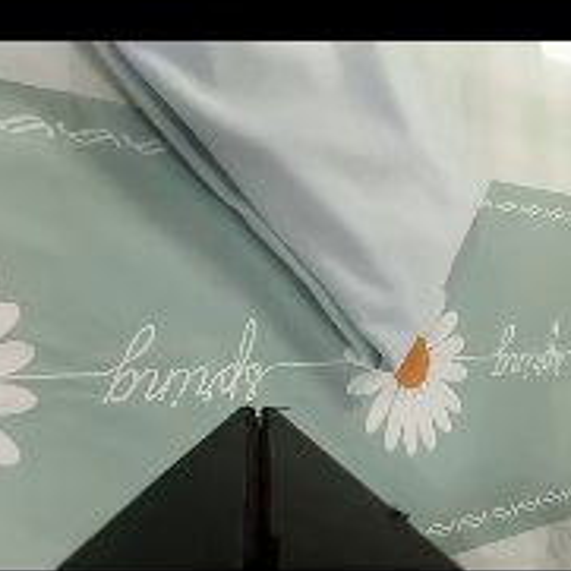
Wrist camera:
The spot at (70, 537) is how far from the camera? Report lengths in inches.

13.1 inches

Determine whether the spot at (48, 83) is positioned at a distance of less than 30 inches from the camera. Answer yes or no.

yes

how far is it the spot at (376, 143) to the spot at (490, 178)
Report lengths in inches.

5.0 inches

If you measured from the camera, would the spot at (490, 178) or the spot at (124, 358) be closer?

the spot at (124, 358)

